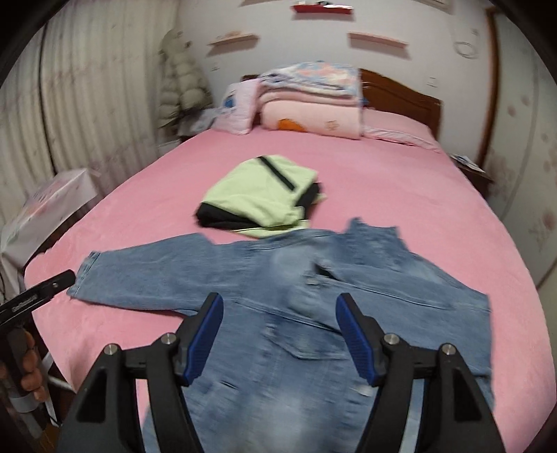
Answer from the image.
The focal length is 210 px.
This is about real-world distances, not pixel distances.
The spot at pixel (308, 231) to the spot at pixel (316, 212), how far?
0.127 m.
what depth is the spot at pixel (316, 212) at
0.561 m.
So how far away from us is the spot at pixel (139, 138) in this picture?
1.487 m.
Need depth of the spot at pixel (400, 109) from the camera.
1.291 m.
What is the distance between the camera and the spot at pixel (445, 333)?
0.274 m.
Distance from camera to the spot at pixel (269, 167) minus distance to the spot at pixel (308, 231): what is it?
0.182 m.
